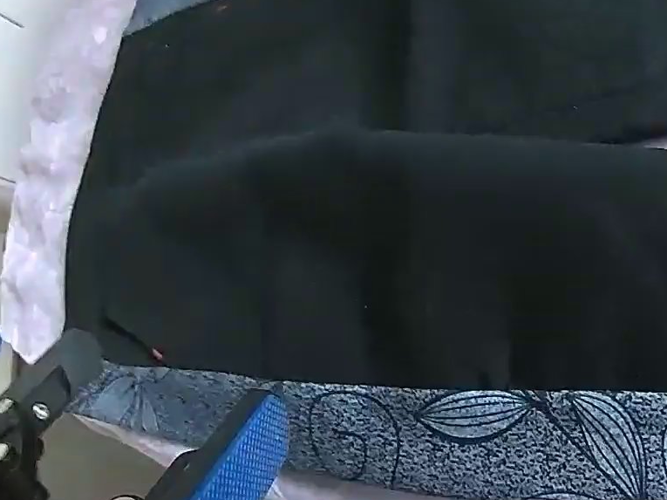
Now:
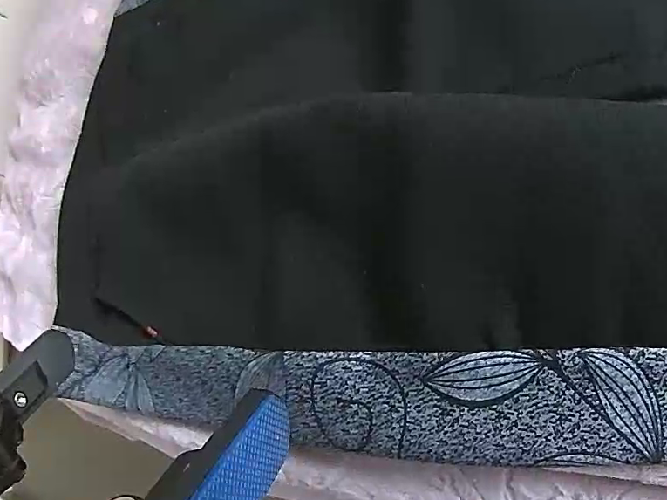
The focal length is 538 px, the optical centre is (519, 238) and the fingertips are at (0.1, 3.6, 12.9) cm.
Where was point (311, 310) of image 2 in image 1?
[310, 341]
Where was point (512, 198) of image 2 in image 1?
[507, 239]
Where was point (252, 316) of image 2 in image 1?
[254, 342]
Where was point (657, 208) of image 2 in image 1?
[654, 250]
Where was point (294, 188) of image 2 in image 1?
[296, 217]
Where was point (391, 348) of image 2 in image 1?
[385, 383]
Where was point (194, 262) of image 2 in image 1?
[199, 287]
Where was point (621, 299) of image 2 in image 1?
[615, 339]
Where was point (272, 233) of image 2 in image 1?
[272, 261]
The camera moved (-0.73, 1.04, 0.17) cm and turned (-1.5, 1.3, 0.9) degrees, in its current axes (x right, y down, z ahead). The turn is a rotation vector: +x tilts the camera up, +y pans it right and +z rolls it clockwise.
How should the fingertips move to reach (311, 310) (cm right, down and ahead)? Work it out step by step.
In image 1: (310, 341)
Lens distortion: too large to triangulate
Depth ≈ 23.3 cm
Right of the camera ≈ -9.6 cm
Down from the camera ≈ 3.3 cm
Offset = (right, down, depth) − fingertips = (-9.6, 3.3, 23.3) − (0.1, 3.6, 12.9) = (-9.7, -0.3, 10.4) cm
Between the fingers? no
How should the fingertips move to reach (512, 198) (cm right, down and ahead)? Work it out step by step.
In image 1: (507, 239)
Lens distortion: small
With the camera's turn undone = (507, 239) rotated by (1.5, -1.3, -0.9) degrees = (495, 225)
Parallax in y = 225 − 198 = 27 px
Pixels from centre = 225 − 238 = -13 px
Depth = (focal length × move down − pixels from centre × move ahead) ÷ parallax = (538 × 1.04 − (-13) × 0.17) ÷ 27 = (559.52 − (-2.21)) ÷ 27 = 561.73 ÷ 27 = 20.8 cm
Right of the camera = (x − centre x) × depth ÷ focal length = (512 − 519) × 20.8 ÷ 538 = -0.3 cm
Down from the camera = (y − centre y) × depth ÷ focal length = (198 − 238) × 20.8 ÷ 538 = -1.5 cm
Offset = (right, down, depth) − fingertips = (-0.3, -1.5, 20.8) − (0.1, 3.6, 12.9) = (-0.4, -5.1, 7.9) cm
Between the fingers? no
